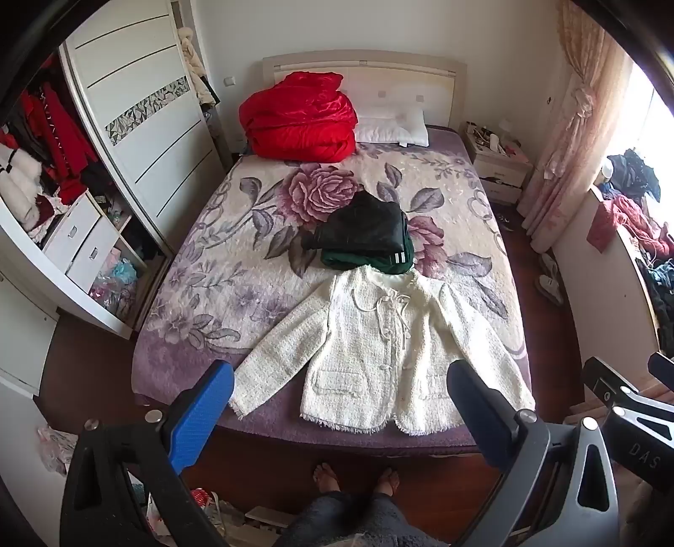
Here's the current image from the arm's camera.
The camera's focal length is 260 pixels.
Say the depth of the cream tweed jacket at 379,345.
799 mm
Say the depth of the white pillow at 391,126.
1463 mm
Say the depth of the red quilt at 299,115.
1176 mm
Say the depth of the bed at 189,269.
979 mm
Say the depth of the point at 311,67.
1374 mm
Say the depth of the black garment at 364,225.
898 mm
